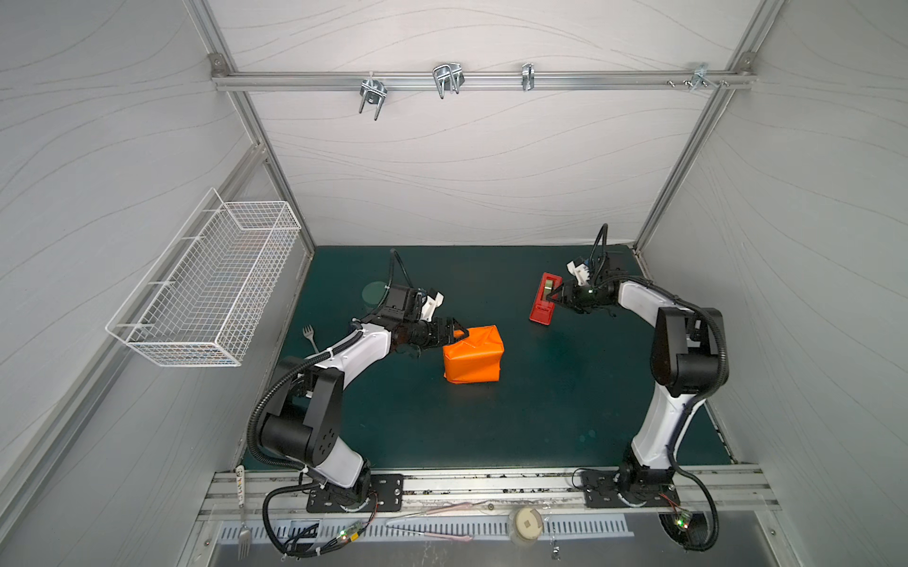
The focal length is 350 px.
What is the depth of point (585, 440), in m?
0.828
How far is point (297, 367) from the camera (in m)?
0.465
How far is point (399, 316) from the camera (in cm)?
73.4
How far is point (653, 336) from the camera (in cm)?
58.5
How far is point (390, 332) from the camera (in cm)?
65.4
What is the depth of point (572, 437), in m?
0.828
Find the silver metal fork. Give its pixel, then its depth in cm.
(308, 331), 99.9 cm
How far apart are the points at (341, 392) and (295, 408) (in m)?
0.068
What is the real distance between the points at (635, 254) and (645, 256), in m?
0.056
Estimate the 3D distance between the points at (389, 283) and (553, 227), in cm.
70.0
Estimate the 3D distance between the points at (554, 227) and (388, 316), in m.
0.743
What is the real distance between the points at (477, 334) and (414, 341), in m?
0.166
